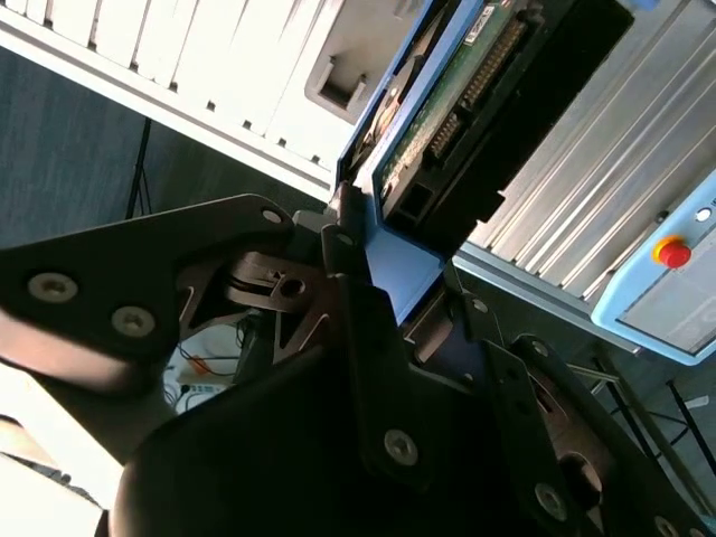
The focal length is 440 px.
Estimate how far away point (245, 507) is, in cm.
5.5
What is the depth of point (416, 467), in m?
0.065
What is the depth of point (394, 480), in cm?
6.1
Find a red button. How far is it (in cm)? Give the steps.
Pixel: (671, 251)
Edge pixels: (671, 235), (671, 269)
Size in pixels = 269 - 235 = 34 px
Physical size ~ 3.8 cm
Distance = focal length * physical size / size in pixels = 440 * 3.8 / 34 = 49.2 cm
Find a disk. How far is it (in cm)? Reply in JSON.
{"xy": [449, 101], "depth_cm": 12.0}
